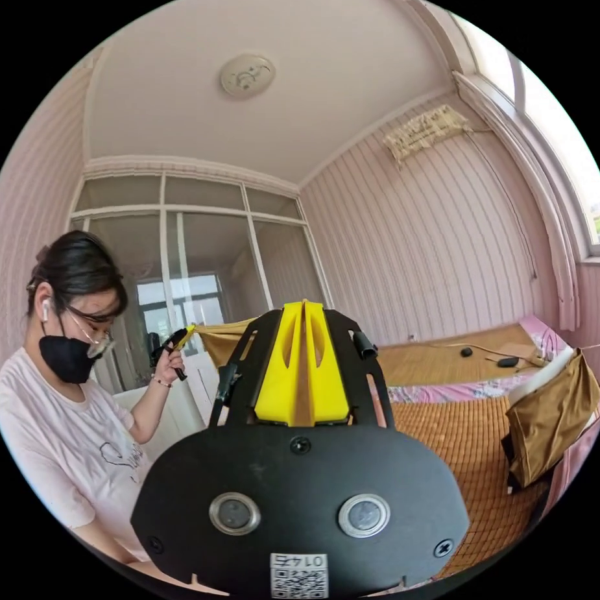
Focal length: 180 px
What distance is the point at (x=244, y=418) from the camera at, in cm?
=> Looks like 5 cm.
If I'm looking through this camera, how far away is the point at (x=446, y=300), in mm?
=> I'd say 1413 mm.
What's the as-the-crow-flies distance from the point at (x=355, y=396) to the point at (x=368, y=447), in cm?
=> My estimate is 2 cm.
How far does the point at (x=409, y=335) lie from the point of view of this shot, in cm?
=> I'd say 174 cm.
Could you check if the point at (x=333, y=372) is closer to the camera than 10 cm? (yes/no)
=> Yes.
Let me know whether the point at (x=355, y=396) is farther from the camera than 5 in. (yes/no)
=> No.
